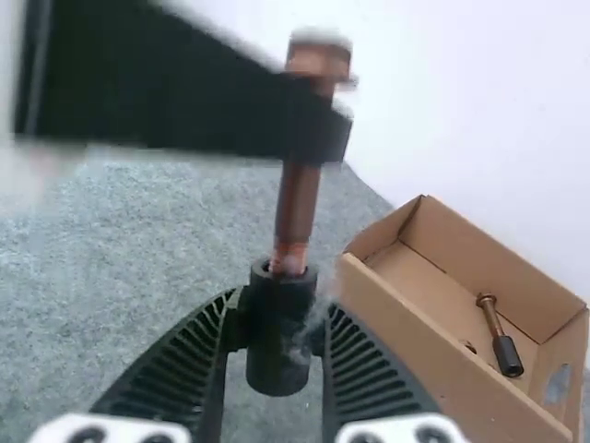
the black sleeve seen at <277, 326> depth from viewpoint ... 0.12 metres
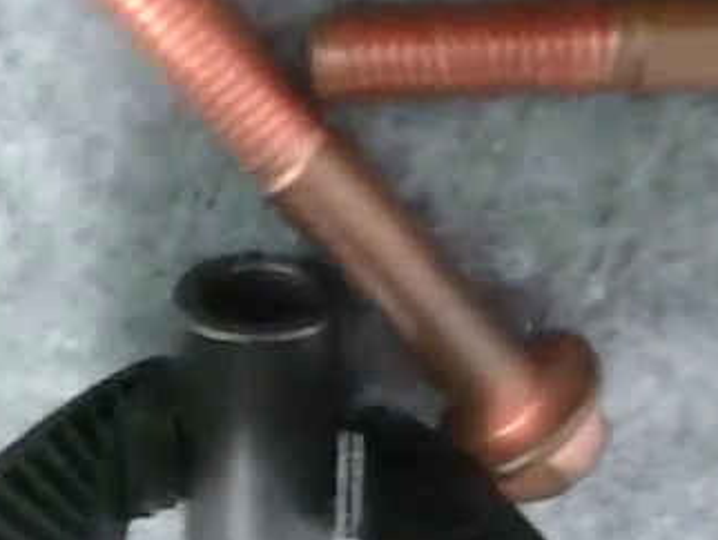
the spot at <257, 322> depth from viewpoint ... 0.10 metres
